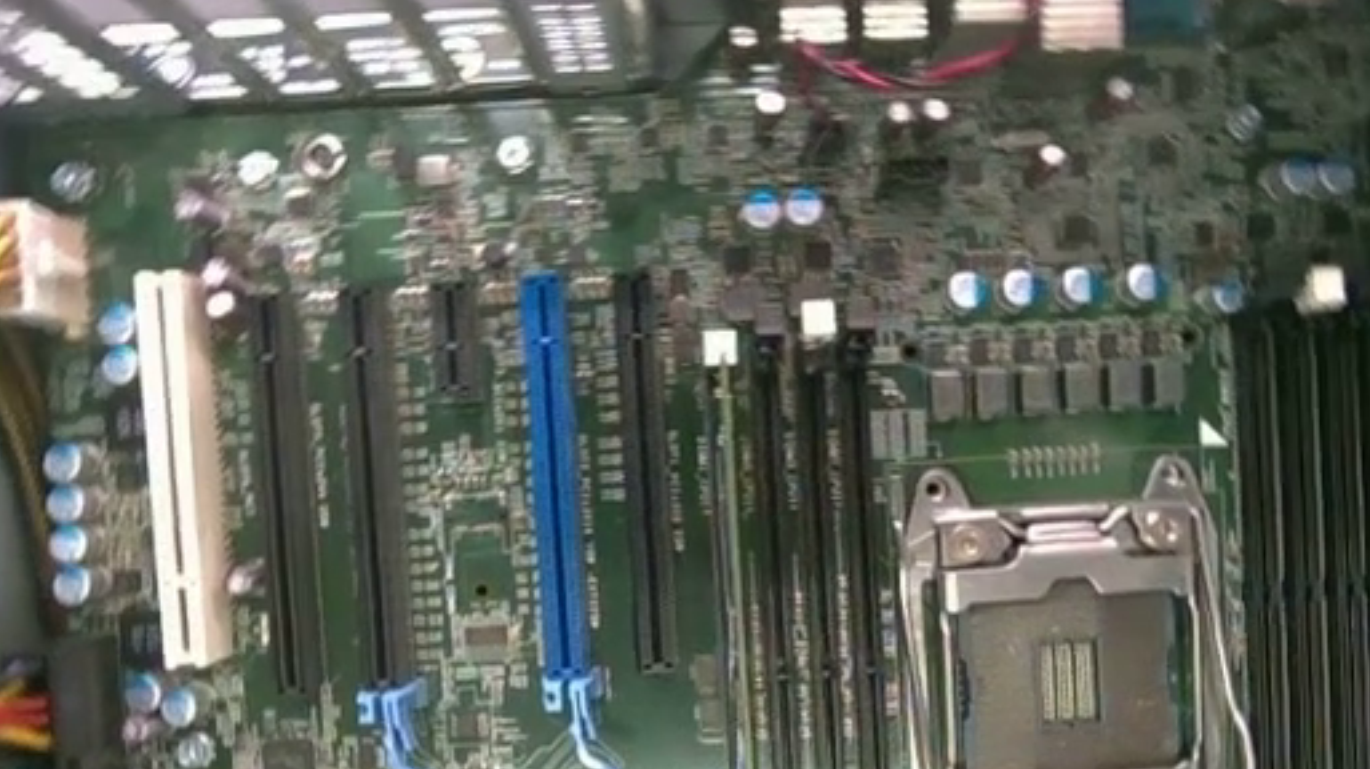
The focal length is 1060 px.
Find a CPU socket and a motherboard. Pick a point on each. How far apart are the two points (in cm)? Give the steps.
CPU socket: at (1074, 711), depth ≈ 24.6 cm
Motherboard: at (559, 471), depth ≈ 23.3 cm
Difference across the image ≈ 13.1 cm
Depth difference = 24.6 - 23.3 = 1.3 cm
Straight-line distance = sqrt(difference across the image^2 + depth difference^2) = sqrt(13.1^2 + 1.3^2) = 13.2 cm
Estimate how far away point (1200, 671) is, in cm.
24.7
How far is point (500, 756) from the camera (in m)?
0.244
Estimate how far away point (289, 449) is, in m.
0.237
